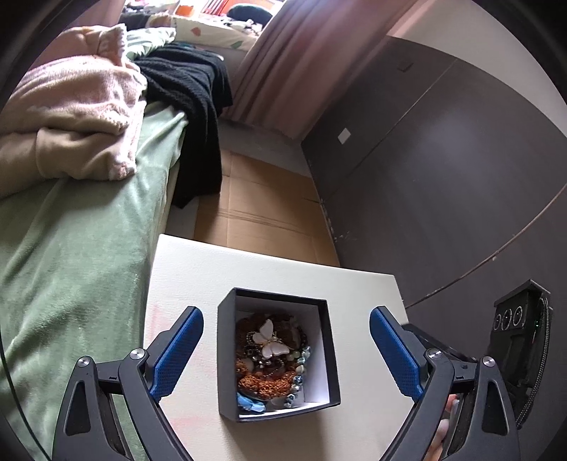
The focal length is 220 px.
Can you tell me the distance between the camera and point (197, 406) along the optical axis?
150 mm

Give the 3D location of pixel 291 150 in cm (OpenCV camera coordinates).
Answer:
(4.7, -69.2, 147.5)

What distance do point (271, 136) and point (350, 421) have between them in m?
1.59

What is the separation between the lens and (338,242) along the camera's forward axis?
108.7 cm

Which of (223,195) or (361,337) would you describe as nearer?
(361,337)

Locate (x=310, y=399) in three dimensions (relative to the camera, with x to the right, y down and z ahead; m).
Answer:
(0.027, 0.166, 0.195)

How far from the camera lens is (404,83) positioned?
764 millimetres

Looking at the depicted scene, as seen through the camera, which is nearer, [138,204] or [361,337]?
[138,204]

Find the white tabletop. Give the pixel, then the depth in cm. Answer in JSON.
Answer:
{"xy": [198, 277], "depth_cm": 22.6}

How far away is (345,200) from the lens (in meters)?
1.09

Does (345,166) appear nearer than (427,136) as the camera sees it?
No

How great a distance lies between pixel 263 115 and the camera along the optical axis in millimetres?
1297

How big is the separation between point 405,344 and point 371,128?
1186 millimetres

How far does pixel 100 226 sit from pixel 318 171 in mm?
1319

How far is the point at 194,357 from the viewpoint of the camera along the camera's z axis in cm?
17.7

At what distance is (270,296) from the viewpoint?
20.1cm

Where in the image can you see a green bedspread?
(82,248)

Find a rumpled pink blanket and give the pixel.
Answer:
[71, 117]

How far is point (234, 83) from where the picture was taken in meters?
1.03

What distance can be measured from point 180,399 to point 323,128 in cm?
159.2
